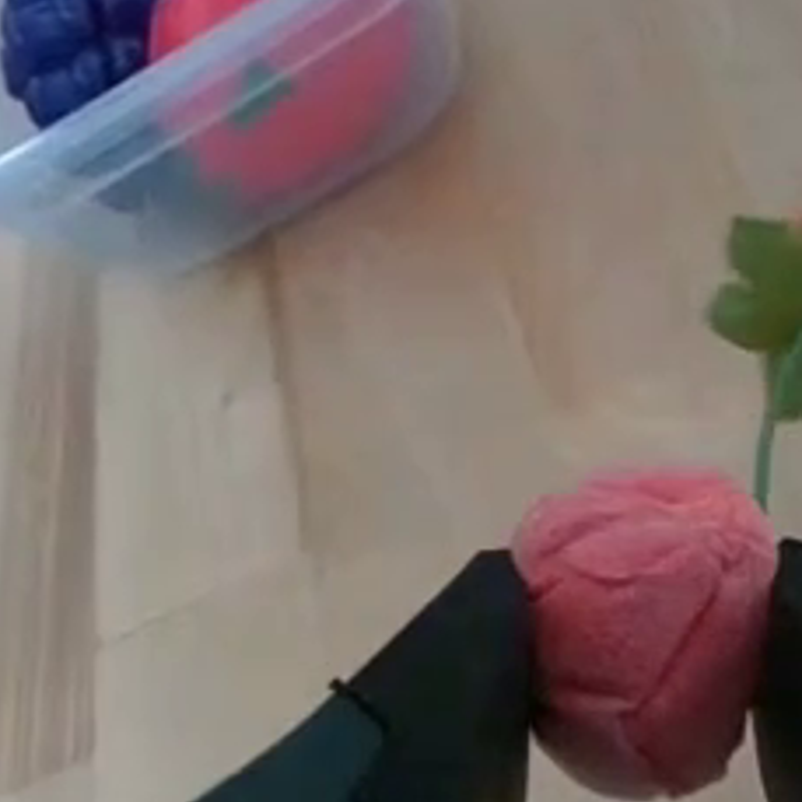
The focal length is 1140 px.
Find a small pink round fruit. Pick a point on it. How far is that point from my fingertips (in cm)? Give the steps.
Where the fingertips would meet: at (637, 595), depth: about 10.9 cm
Small pink round fruit: at (646, 625), depth: about 9.3 cm
Ahead = object depth - fingertip depth = 9.3 - 10.9 = -1.6 cm
Right of the fingertips: about -0.1 cm
Down from the fingertips: about 0.0 cm
Distance = sqrt(ahead^2 + right^2 + down^2) = sqrt((-1.6)^2 + (-0.1)^2 + 0.0^2) = 1.6 cm
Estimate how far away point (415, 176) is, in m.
0.240
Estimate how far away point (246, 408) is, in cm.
22.4
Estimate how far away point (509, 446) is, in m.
0.192
